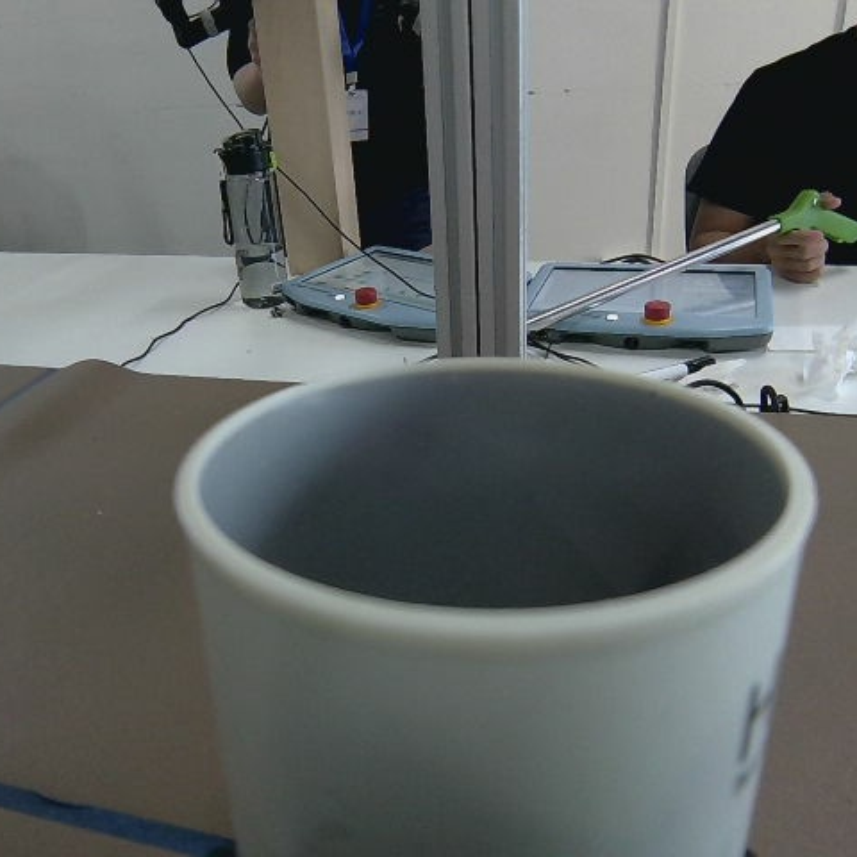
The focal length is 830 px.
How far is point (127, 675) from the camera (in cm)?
39.7
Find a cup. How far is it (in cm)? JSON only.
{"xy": [524, 665], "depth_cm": 8.5}
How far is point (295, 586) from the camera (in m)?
0.092
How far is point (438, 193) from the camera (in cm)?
54.4
